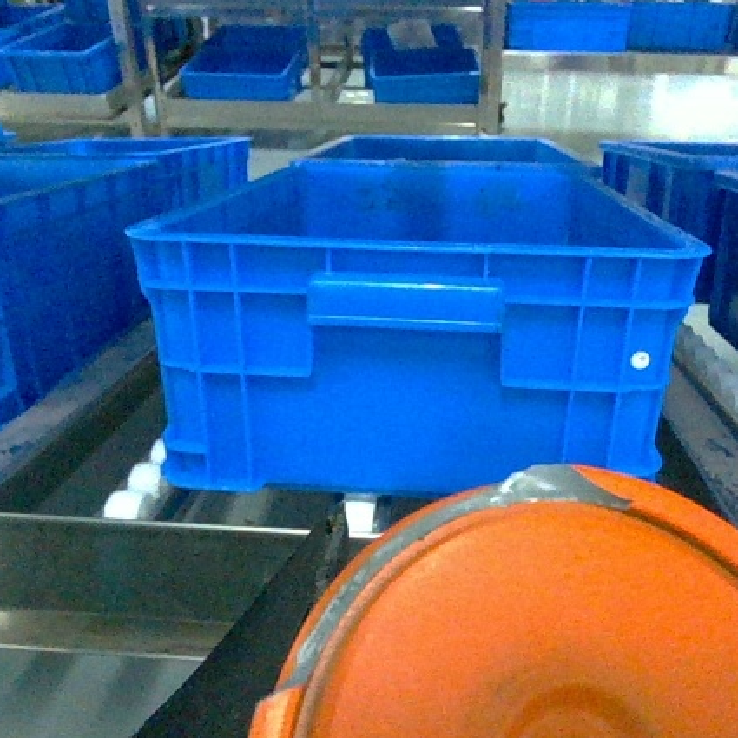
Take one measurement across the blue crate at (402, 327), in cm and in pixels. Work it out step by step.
Physical size: about 29.4 cm
Edges: (155, 323), (674, 332)
Size in pixels = sqrt((674 - 155)^2 + (332 - 323)^2) = 519 px
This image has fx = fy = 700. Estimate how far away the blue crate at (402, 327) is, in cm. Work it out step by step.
Depth = focal length * physical size / size in pixels = 700 * 29.4 / 519 = 39.7 cm
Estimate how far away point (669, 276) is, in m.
0.366
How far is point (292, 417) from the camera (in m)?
0.417
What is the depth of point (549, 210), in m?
0.757
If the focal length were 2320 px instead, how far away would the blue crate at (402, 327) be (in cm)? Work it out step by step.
Depth = focal length * physical size / size in pixels = 2320 * 29.4 / 519 = 131.4 cm
